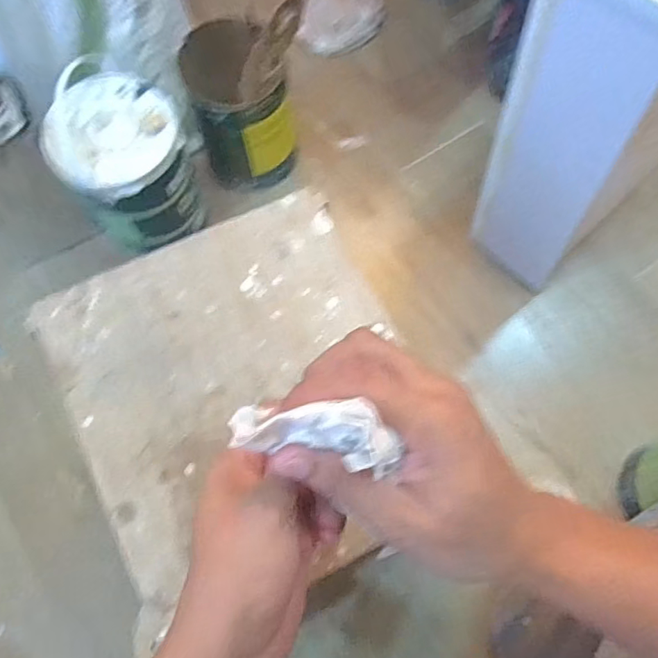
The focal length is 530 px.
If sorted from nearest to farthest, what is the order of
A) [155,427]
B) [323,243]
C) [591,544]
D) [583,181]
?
[591,544] < [155,427] < [323,243] < [583,181]

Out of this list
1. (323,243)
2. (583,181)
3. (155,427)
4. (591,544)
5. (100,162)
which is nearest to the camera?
(591,544)

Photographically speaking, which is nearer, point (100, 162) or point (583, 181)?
point (583, 181)

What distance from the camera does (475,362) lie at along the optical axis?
0.85 metres

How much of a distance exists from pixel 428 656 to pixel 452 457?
2.011 ft

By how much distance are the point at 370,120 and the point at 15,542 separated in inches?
35.65

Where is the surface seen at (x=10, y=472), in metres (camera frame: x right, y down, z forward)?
(-0.471, 0.214, 0.802)

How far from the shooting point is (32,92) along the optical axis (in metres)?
0.75

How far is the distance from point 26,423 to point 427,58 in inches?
37.83

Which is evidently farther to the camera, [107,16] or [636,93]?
[107,16]

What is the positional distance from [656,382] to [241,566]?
2.590 feet

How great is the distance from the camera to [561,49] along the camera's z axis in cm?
55.0

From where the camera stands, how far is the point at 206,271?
54.1cm

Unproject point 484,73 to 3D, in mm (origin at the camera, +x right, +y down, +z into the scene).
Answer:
(294, -481, 1018)

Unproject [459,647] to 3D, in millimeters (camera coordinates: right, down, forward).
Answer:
(177, 432, 693)

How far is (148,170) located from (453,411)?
0.63 m

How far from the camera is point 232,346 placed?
1.679 ft

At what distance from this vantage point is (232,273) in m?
0.54

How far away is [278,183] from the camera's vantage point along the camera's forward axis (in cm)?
96.1

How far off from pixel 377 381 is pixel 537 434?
2.148ft

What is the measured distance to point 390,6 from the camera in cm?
108.1

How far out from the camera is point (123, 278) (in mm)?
539

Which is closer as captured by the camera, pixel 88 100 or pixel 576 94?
pixel 576 94
